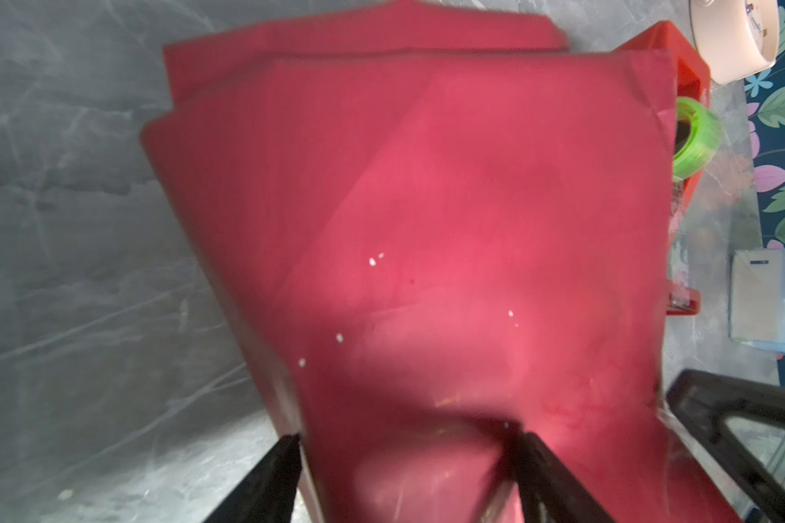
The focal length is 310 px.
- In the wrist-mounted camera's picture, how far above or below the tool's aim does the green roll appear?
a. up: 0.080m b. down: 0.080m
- a.
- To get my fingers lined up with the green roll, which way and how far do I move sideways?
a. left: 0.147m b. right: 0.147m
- b.
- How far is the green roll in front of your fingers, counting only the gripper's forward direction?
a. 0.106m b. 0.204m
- a.
